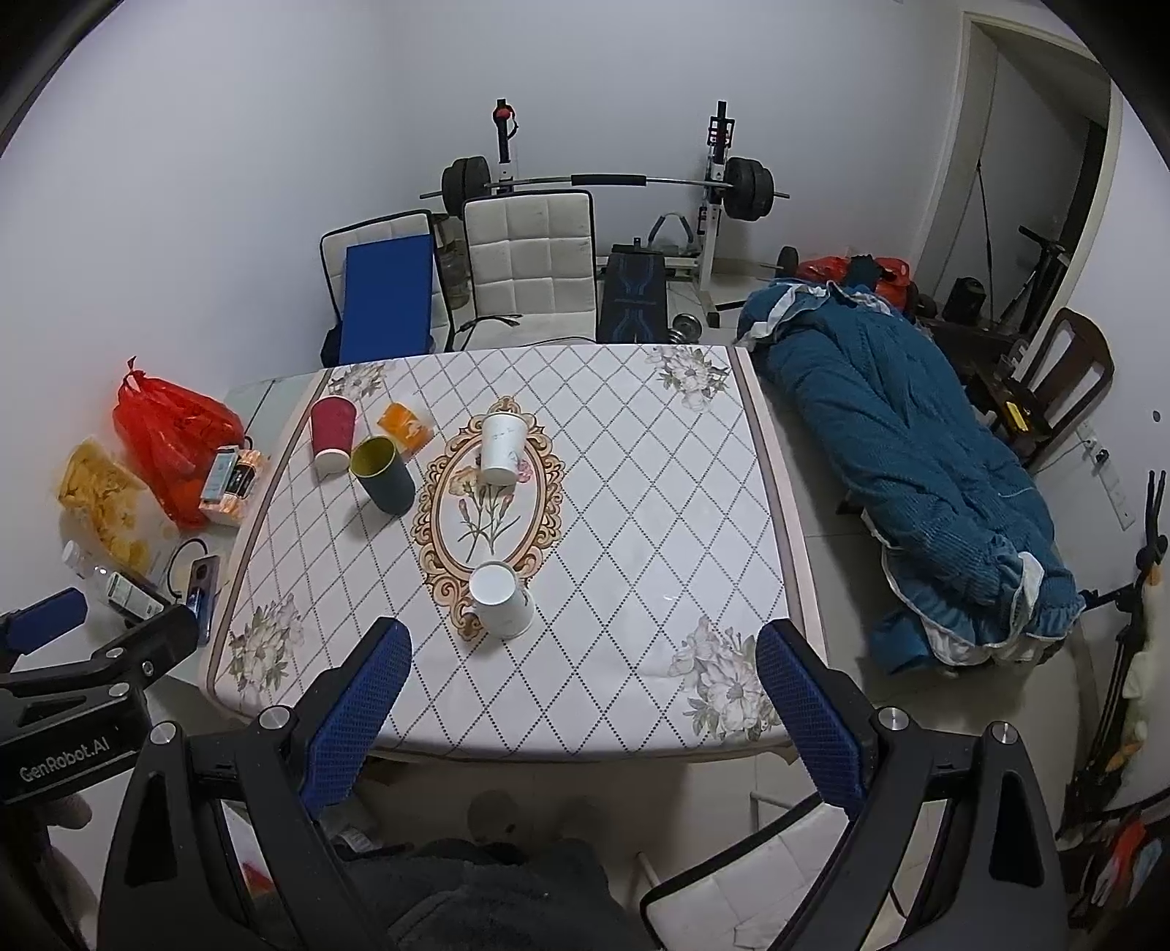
### width check, the white mug vs 0.041 m: is it wider
Yes.

### Tell me how far into the scene the white mug sits, measured from the camera. I need it in meters.
0.457 m.

